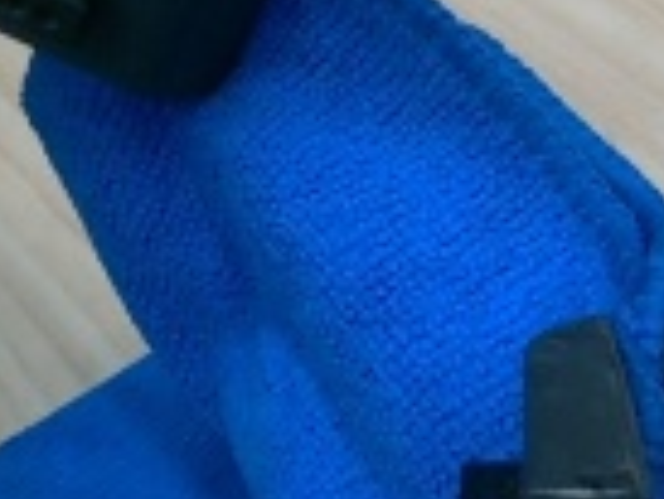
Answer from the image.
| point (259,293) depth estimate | 5.9 in |
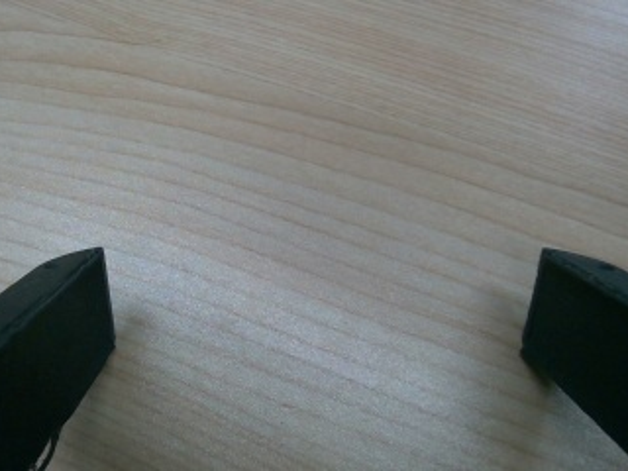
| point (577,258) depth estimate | 3.2 in |
